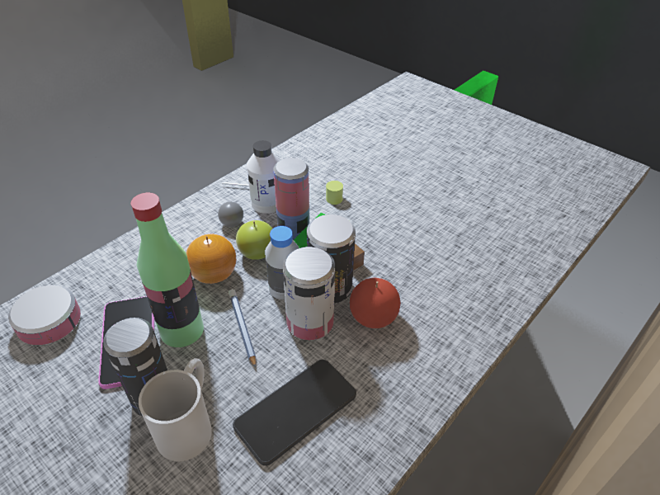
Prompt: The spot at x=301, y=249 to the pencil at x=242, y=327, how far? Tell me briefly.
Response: Straight line: 14 centimeters.

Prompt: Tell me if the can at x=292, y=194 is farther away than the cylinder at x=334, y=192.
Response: No.

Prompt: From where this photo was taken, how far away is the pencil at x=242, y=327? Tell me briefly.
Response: Roughly 75 centimeters from the viewpoint.

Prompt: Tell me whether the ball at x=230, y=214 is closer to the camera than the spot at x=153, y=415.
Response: No.

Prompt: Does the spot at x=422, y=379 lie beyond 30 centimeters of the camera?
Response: Yes.

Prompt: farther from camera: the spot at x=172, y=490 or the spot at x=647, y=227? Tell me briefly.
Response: Looks like the spot at x=647, y=227.

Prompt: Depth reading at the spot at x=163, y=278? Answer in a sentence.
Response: It's roughly 65 centimeters from the lens.

